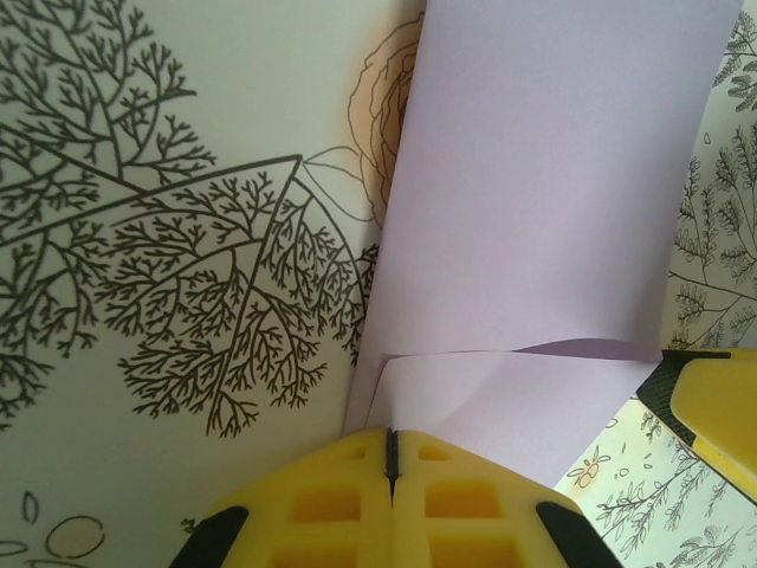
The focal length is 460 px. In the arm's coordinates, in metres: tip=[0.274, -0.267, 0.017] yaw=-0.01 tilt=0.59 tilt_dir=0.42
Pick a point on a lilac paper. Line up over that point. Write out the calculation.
Lilac paper: at (556, 109)
Spot straight below the gripper: (387, 449)
Gap right in the image ≈ 0.041 m
Gap up in the image ≈ 0.068 m
Image right, in the arm's axes = (cos(yaw), sin(yaw)) = (cos(-0.01), sin(-0.01)) = (1.000, -0.010)
Image up, in the arm's axes = (-sin(yaw), cos(yaw)) = (0.010, 1.000)
Move = gap right × image right + gap up × image up = 0.041 × (1.000, -0.010) + 0.068 × (0.010, 1.000) = (0.042, 0.068) m
New position = tip + move = (0.274, -0.267) + (0.042, 0.068) = (0.316, -0.199) m
Distance to move = √(0.042² + 0.068²) = 0.080 m
Already lined up (within 0.02 m)? 0.080 ≥ 0.02, so no
